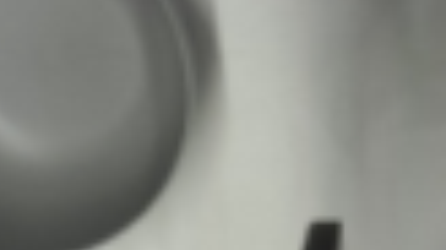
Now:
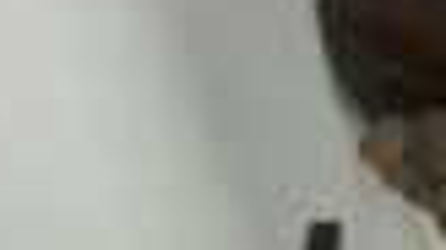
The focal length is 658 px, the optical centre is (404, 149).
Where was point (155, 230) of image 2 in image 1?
out of view
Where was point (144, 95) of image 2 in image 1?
out of view
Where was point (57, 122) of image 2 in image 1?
out of view
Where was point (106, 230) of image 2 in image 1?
out of view
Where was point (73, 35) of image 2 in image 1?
out of view
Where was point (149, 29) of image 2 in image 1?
out of view
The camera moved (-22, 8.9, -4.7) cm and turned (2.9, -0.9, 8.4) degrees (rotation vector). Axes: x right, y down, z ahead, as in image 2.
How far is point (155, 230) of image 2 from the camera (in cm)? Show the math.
In image 1: out of view, so can't triangulate
Depth by eye ≈ 42.6 cm
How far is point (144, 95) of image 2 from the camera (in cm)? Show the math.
In image 1: out of view, so can't triangulate
Depth by eye ≈ 40.3 cm
